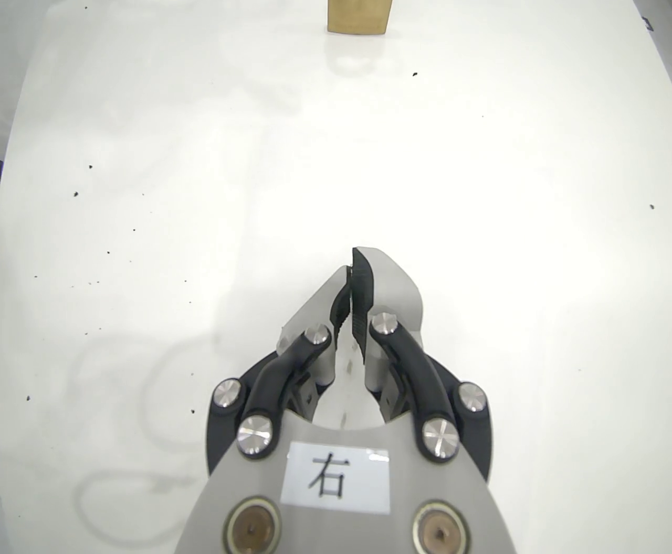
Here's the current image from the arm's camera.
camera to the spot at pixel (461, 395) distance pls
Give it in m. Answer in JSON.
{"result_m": 0.067}
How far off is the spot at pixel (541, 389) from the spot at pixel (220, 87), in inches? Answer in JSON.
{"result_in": 11.5}
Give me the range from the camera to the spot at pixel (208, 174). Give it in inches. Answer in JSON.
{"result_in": 6.3}
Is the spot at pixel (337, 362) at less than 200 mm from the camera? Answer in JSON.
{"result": true}
